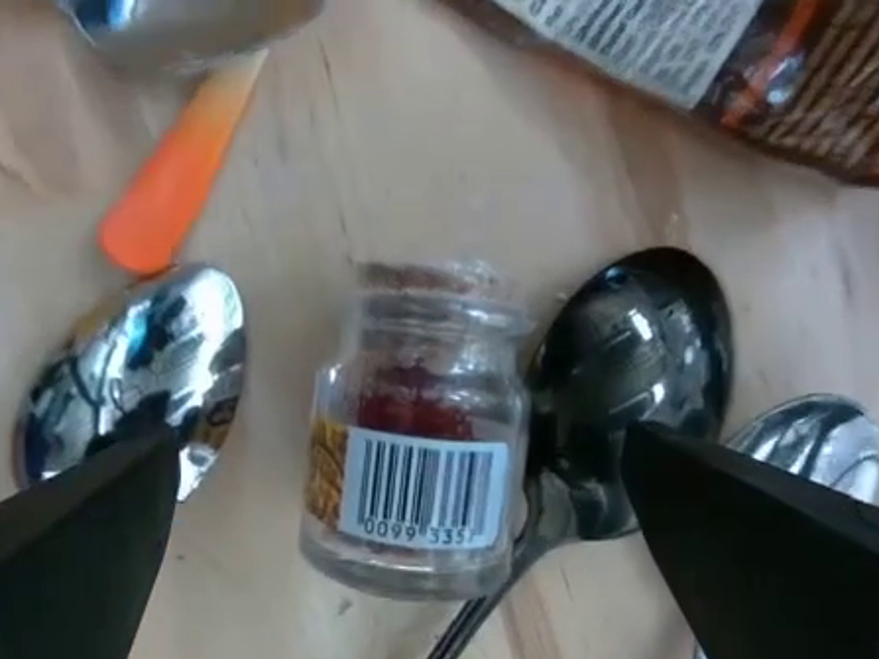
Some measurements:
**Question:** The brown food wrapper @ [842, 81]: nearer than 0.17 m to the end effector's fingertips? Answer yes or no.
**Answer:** yes

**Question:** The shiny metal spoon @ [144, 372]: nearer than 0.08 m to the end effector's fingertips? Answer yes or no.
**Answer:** yes

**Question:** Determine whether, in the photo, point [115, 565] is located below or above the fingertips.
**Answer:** below

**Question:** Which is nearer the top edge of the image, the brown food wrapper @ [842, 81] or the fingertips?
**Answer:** the brown food wrapper @ [842, 81]

